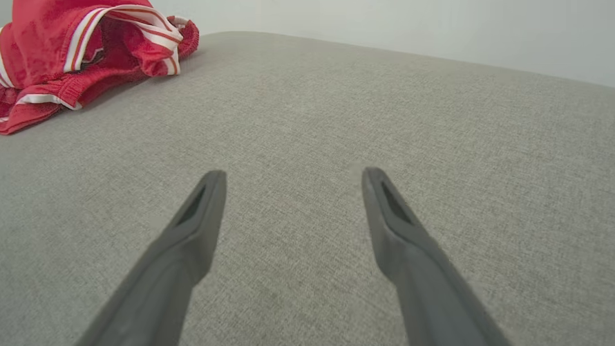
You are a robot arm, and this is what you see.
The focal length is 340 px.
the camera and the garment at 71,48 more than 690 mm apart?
Nope.

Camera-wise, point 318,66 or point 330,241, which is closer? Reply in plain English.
Looking at point 318,66 and point 330,241, the camera sits closer to point 330,241.

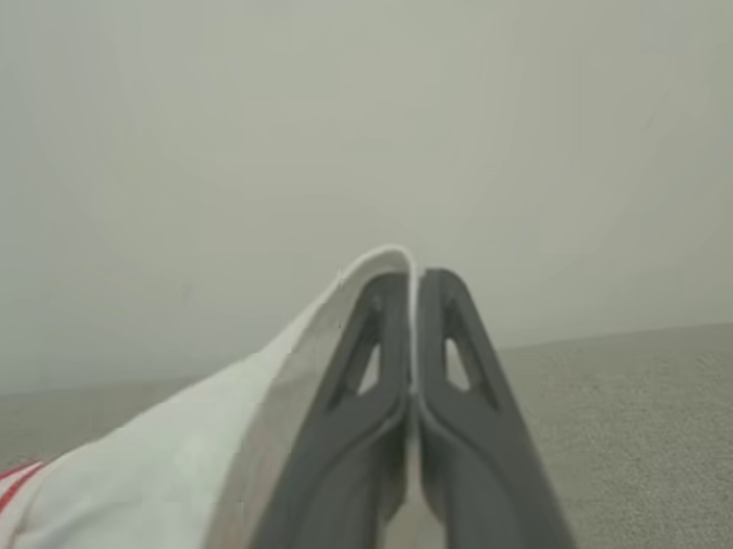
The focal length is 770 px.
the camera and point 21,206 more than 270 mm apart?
Yep.

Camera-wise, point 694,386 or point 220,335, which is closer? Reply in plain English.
Looking at point 694,386 and point 220,335, the camera sits closer to point 694,386.

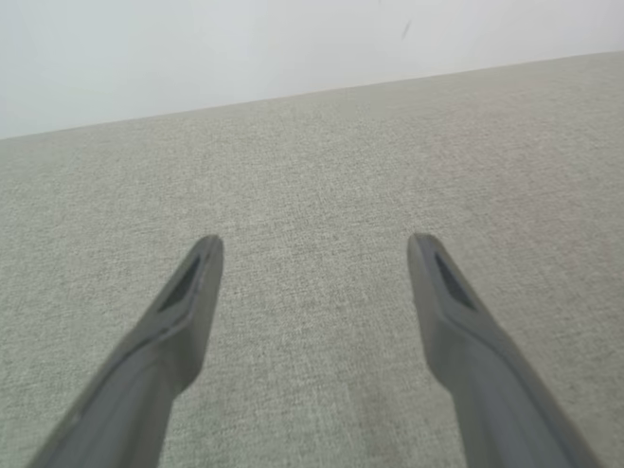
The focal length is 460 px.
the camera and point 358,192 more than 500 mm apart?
Nope.

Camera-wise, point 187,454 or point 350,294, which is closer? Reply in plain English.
Looking at point 187,454 and point 350,294, the camera sits closer to point 187,454.

